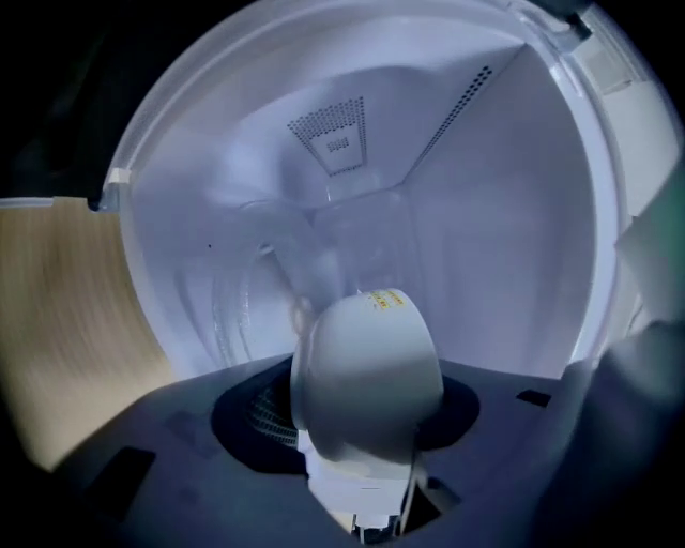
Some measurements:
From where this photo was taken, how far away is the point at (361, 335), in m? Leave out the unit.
0.071

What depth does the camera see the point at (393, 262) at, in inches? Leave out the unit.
11.4

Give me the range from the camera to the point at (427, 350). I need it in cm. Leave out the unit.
6.7

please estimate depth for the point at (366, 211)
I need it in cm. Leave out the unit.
26.9

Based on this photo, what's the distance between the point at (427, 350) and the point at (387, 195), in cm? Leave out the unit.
25.5

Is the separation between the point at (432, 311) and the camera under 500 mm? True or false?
True.

